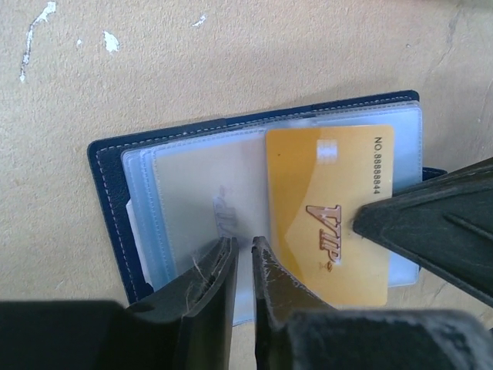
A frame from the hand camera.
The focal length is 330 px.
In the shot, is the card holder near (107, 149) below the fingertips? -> No.
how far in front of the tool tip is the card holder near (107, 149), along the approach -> I'd say 1.6 centimetres.
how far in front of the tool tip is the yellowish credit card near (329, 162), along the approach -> I'd say 2.2 centimetres.
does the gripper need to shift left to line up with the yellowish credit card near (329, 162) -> No.
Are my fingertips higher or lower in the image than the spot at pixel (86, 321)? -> In the image, the fingertips appear higher than the spot at pixel (86, 321).
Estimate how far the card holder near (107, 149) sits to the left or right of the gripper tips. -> Should be 5.2 centimetres left.
